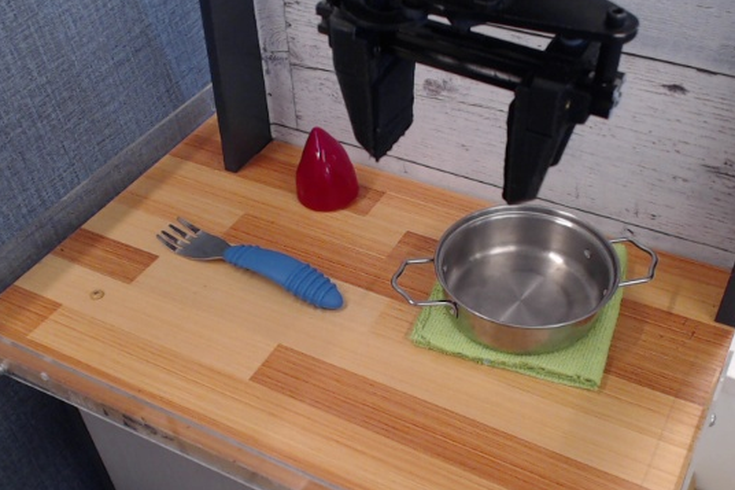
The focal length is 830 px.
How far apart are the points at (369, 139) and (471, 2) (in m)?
0.069
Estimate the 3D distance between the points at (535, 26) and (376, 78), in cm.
6.1
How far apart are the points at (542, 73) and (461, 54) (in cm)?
2.9
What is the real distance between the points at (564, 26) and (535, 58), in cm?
2.2
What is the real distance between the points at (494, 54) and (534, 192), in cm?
4.5
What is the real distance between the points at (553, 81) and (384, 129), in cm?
7.3
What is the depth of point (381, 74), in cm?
27.2
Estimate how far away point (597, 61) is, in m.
0.233
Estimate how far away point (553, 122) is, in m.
0.241
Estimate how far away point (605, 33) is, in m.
0.221
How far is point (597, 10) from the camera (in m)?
0.228
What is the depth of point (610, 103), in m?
0.239
